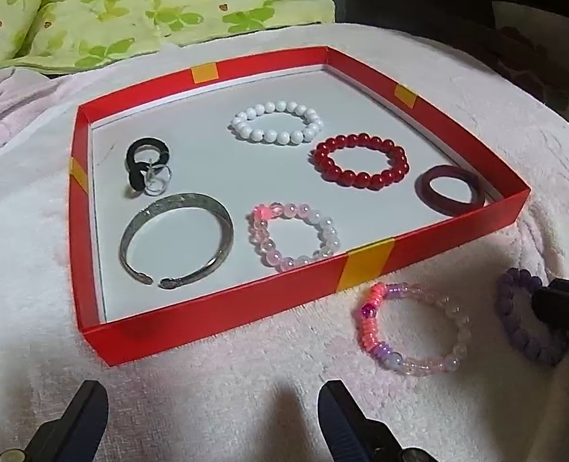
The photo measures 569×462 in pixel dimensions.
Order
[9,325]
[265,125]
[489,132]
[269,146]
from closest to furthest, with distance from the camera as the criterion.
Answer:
1. [9,325]
2. [269,146]
3. [265,125]
4. [489,132]

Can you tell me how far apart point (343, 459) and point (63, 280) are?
0.182m

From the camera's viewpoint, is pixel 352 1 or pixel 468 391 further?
pixel 352 1

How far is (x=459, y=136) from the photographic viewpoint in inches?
9.72

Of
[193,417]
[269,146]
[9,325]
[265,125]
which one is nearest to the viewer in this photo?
[193,417]

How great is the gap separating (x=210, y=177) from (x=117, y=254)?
0.079m

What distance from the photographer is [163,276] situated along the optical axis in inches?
6.88

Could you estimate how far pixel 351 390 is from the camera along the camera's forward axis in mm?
139

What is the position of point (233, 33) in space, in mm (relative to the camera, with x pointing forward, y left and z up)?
(553, 69, 340)

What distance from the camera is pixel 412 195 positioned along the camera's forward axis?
0.733 feet

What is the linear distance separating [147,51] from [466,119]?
18.60 inches

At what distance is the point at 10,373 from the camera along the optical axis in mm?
139

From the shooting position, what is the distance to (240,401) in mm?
135

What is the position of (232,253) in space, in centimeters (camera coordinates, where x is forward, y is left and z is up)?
(18.6, 2.7, -1.1)

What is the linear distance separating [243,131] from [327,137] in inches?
2.46

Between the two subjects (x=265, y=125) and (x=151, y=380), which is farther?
(x=265, y=125)

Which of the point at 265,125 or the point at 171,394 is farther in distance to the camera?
the point at 265,125

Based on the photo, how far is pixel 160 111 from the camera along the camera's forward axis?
0.311 meters

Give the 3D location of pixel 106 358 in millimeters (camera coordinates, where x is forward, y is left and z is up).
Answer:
(135, 76, -54)

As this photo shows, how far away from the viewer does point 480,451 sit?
117mm

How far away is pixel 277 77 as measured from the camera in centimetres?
35.1

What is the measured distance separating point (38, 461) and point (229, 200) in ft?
0.578
